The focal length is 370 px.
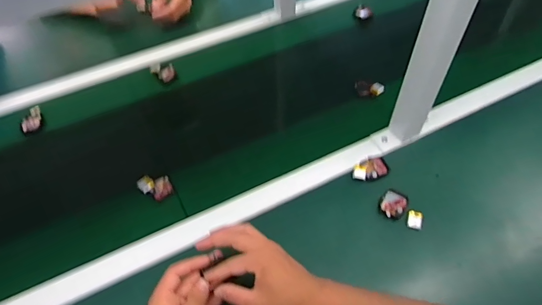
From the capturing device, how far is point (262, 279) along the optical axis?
16.48 inches

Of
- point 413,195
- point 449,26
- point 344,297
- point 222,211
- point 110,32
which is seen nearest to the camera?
point 344,297

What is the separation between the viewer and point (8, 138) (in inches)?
26.59

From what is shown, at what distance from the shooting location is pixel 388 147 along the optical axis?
2.075 feet

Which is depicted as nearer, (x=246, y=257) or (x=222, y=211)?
(x=246, y=257)

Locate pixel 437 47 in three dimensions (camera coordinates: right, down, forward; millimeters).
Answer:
(226, -142, 501)

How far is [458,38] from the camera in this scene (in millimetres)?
484

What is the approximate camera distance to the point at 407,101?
588mm

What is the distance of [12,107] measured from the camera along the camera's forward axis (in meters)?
0.700

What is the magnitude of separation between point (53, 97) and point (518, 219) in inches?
33.06

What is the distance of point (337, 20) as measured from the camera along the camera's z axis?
88.3 centimetres

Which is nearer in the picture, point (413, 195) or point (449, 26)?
point (449, 26)

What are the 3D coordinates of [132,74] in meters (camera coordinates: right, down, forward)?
(-0.285, -0.160, 0.759)

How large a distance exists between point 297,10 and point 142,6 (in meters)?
0.356

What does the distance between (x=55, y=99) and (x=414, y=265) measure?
0.702 meters

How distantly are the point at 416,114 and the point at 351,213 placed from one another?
0.618 feet

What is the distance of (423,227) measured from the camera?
0.535 meters

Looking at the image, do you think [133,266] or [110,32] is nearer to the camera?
[133,266]

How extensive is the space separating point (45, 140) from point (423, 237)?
2.263ft

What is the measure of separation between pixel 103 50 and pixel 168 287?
69.3cm

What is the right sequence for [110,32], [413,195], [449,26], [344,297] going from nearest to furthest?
[344,297]
[449,26]
[413,195]
[110,32]

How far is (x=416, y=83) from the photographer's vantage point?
55.8 cm

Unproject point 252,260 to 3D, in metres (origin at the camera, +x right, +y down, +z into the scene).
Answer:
(-0.021, 0.126, 0.431)
